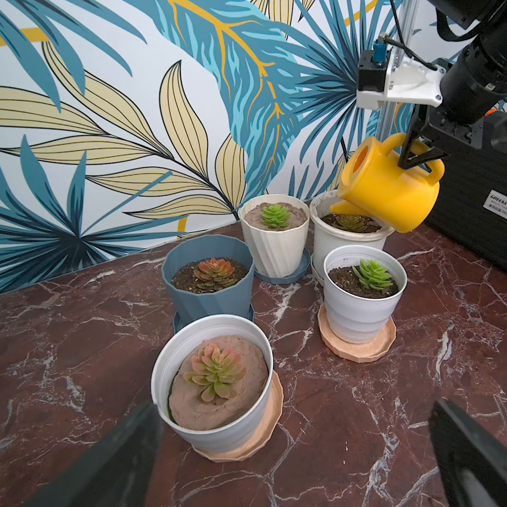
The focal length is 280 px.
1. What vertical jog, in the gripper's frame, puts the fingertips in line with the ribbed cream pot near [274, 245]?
13.7 centimetres down
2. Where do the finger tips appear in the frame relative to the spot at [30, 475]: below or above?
above
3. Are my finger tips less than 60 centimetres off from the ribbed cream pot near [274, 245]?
yes
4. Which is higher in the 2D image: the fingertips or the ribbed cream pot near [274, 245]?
the ribbed cream pot near [274, 245]
